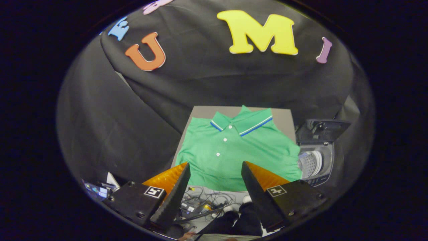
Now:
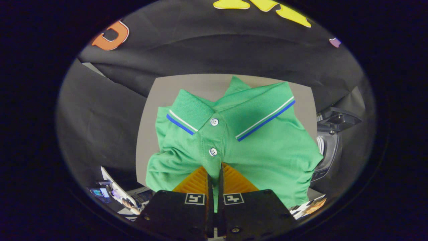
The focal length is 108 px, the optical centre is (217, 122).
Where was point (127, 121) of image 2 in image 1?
[147, 140]
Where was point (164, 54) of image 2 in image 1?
[189, 87]
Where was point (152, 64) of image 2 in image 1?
[178, 94]
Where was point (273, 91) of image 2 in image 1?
[262, 112]
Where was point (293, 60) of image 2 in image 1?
[289, 90]
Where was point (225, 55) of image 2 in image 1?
[237, 92]
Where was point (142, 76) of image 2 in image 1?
[167, 103]
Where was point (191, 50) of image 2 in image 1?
[211, 87]
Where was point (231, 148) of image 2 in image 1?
[242, 142]
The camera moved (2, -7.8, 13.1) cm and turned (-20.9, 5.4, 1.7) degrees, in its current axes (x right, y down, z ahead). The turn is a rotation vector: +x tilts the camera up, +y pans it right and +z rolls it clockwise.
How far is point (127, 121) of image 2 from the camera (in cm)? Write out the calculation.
Same point in image 1: (147, 140)
Lens distortion: too large to triangulate
Estimated depth ≈ 63.9 cm
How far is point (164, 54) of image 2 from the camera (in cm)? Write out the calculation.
Same point in image 1: (189, 87)
Lens distortion: too large to triangulate
Estimated depth ≈ 39.5 cm
